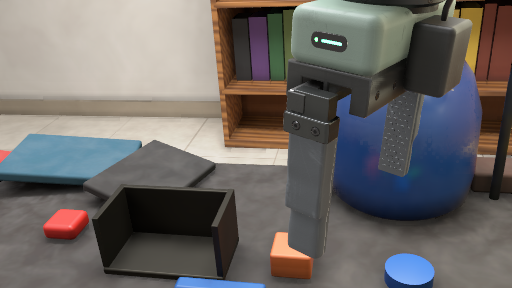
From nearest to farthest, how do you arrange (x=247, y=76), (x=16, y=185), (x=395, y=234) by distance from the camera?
(x=395, y=234) < (x=16, y=185) < (x=247, y=76)

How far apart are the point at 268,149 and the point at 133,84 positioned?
1.04 m

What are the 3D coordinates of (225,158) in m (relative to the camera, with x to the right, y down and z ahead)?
(-0.156, 0.074, 2.504)

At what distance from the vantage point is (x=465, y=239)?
2.130ft

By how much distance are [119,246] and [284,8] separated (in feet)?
6.45

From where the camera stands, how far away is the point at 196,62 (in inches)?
114.67

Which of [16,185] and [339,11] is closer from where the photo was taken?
[339,11]

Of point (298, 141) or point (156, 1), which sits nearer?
point (298, 141)

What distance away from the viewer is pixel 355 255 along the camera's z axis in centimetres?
63.4

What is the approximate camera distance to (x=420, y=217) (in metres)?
0.68

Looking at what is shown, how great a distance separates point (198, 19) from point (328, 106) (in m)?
2.69

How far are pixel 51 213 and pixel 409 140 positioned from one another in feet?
2.03

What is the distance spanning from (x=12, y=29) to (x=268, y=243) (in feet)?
9.71

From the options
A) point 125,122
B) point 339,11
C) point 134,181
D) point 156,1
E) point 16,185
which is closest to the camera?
point 339,11

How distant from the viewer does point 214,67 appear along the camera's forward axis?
2905mm

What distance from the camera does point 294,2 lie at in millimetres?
2222

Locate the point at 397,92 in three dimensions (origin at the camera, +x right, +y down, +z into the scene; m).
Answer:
(0.074, -0.027, 0.256)

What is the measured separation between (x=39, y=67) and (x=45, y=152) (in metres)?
2.51

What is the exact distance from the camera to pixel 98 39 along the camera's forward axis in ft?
9.74

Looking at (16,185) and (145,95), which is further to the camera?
(145,95)

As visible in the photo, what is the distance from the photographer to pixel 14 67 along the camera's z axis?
3.17 m

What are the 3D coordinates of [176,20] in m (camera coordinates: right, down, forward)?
(-0.459, -0.714, 2.823)

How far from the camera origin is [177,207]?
66.0cm
